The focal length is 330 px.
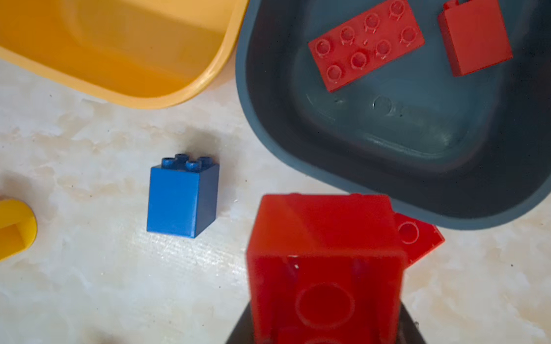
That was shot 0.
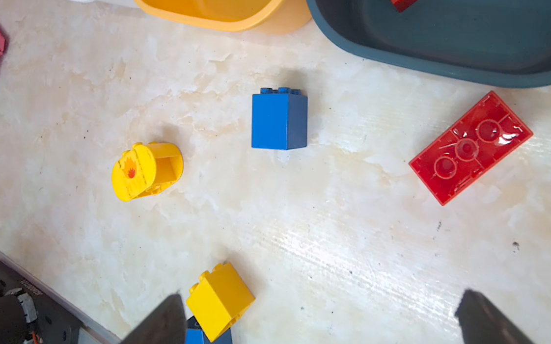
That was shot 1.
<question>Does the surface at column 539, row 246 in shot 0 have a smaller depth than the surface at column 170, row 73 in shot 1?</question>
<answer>Yep.</answer>
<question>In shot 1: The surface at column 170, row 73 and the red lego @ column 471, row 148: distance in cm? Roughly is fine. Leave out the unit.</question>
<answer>28</answer>
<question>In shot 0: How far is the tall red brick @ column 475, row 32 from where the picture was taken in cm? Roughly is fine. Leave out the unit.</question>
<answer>17</answer>
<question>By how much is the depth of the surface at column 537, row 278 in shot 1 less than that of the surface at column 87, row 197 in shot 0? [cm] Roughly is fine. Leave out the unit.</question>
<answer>8</answer>
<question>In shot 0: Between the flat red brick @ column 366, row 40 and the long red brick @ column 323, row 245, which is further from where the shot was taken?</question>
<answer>flat red brick</answer>
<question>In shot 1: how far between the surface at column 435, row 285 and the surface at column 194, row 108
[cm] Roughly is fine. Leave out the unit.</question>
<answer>25</answer>
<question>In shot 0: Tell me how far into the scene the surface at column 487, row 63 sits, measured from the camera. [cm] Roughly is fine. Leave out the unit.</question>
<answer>17</answer>
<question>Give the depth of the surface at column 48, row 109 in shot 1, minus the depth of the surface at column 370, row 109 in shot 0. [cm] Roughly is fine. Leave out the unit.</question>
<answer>25</answer>
